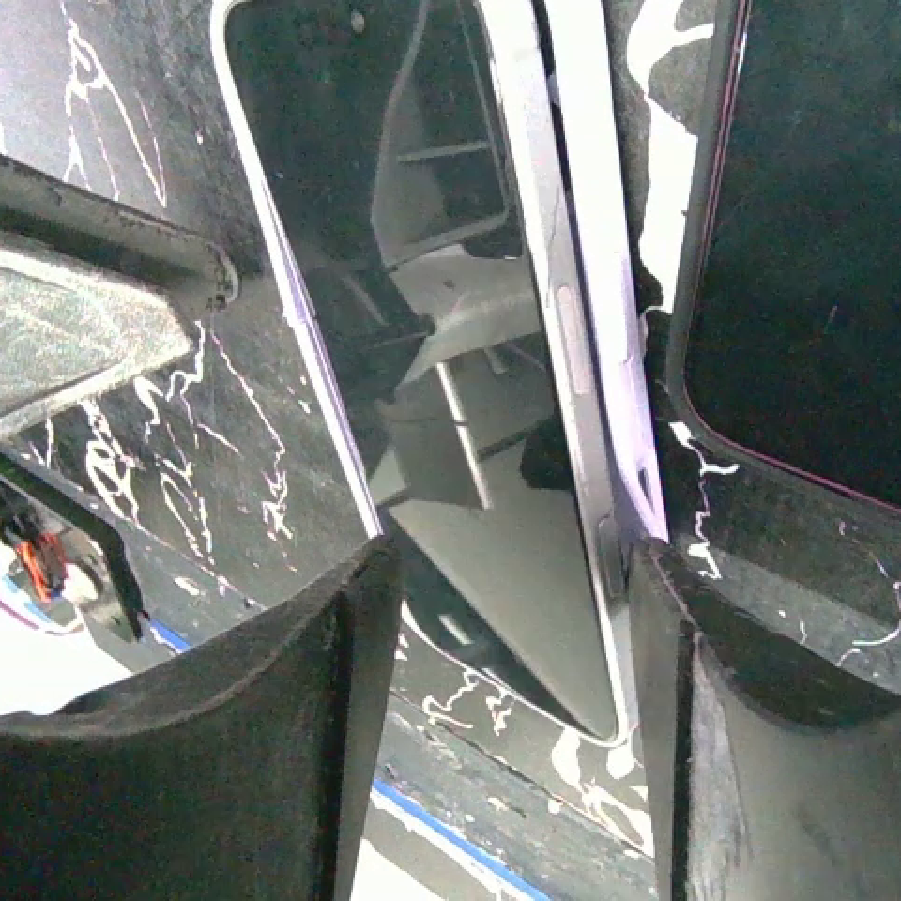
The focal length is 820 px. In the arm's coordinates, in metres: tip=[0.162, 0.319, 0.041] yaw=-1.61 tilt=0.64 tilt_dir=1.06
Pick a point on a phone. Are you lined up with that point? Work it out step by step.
Phone: pixel (391, 113)
Where the gripper would land if lowered straight down: (564, 505)
Offset right in the image ≈ -0.036 m
Offset up in the image ≈ 0.069 m
Image right, in the arm's axes = (cos(yaw), sin(yaw)) = (cos(-1.61), sin(-1.61)) = (-0.039, -0.999)
Image up, in the arm's axes = (-sin(yaw), cos(yaw)) = (0.999, -0.039)
Move = offset right × image right + offset up × image up = -0.036 × (-0.039, -0.999) + 0.069 × (0.999, -0.039) = (0.070, 0.033) m
Target = tip + move = (0.162, 0.319) + (0.070, 0.033) = (0.232, 0.352) m
Distance to move = √(0.070² + 0.033²) = 0.077 m
Lined up (within 0.02 m)? 0.077 ≥ 0.02, so no
